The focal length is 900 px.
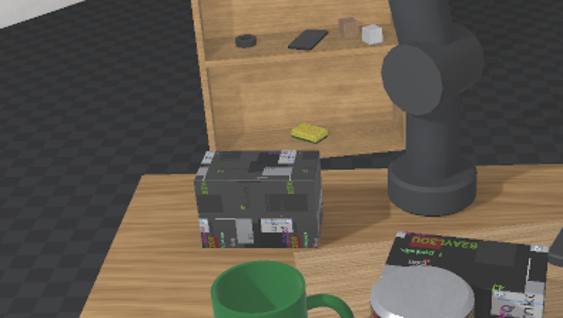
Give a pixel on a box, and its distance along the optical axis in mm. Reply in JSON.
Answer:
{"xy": [260, 198], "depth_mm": 871}

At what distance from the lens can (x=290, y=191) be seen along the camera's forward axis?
2.831 feet

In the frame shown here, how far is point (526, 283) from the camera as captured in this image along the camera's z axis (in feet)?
2.227

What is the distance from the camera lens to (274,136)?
272.0cm

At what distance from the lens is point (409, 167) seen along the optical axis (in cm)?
93.7

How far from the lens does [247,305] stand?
0.711m

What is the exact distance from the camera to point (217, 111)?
8.917 ft

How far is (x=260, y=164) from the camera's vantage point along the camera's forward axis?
890 mm

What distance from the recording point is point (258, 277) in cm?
70.2
